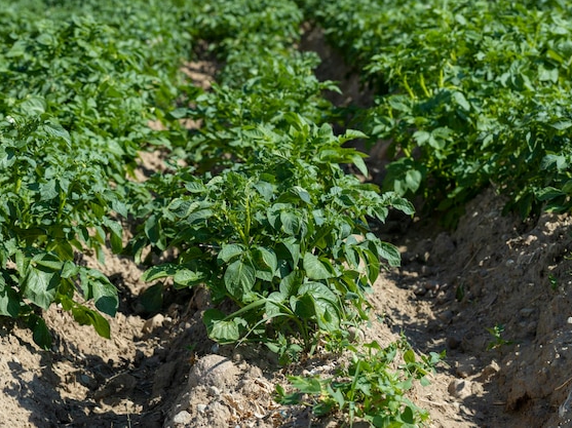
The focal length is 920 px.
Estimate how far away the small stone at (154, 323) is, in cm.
467.2
